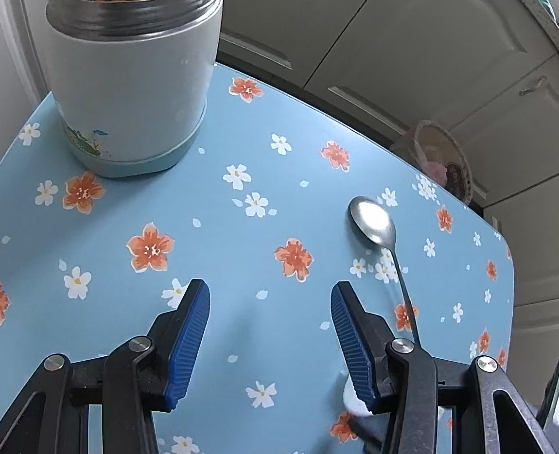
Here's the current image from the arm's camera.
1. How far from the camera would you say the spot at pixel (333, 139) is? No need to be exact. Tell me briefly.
About 261 millimetres from the camera.
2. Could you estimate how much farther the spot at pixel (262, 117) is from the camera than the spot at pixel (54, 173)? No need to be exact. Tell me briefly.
Depth difference is 76 millimetres.
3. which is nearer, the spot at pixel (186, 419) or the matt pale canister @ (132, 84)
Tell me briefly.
The nearer one is the matt pale canister @ (132, 84).
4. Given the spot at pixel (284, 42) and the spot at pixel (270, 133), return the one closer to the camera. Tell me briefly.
Closer: the spot at pixel (270, 133)
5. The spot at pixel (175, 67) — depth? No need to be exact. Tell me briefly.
115 millimetres, roughly.
